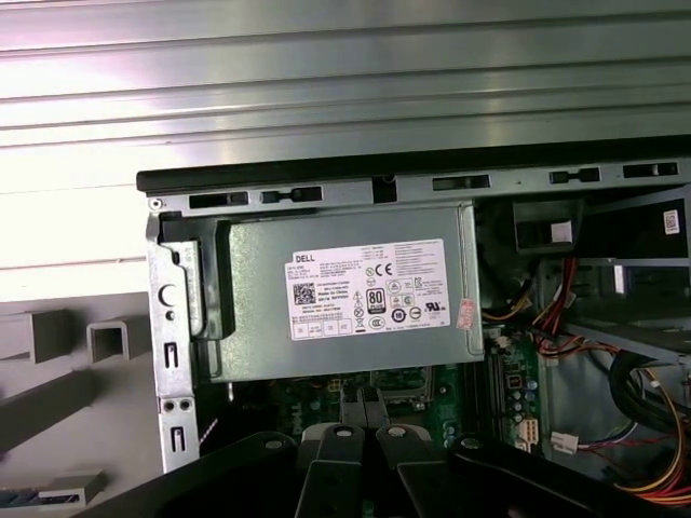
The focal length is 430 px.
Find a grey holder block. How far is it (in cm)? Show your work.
Pixel: (37, 337)
Opposite edges: (34, 312), (38, 362)
Span in pixels = sqrt((38 - 34)**2 + (362 - 312)**2) = 50 px
Real span ~ 3.8 cm
Distance = focal length * real span / span in pixels = 430 * 3.8 / 50 = 32.7 cm
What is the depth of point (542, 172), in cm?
20.0
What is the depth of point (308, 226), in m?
0.206
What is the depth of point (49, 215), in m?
0.359
